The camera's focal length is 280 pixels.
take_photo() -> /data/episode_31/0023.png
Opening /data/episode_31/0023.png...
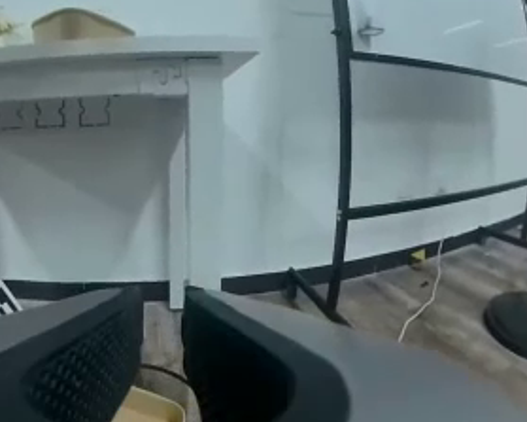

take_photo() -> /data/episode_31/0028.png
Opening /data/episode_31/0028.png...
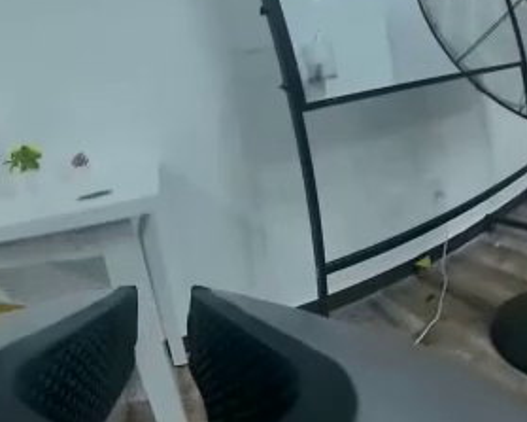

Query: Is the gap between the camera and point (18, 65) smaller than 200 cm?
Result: yes
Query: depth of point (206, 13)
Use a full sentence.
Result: The estimated depth of point (206, 13) from the camera is 82.7 cm.
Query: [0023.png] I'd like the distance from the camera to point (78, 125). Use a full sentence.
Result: Point (78, 125) has a depth from the camera of 48.5 cm.
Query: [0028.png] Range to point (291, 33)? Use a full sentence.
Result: Relative to the camera, point (291, 33) sits at a depth of 64.9 cm.
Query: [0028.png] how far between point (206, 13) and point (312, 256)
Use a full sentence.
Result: Measured in 3D, the distance from point (206, 13) to point (312, 256) is 98.9 cm.
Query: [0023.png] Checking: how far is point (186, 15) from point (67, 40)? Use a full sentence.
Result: The segment joining point (186, 15) and point (67, 40) has a length of 70.5 cm.
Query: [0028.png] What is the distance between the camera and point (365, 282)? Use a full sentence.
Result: The z-distance from the camera to point (365, 282) is 130.6 cm.
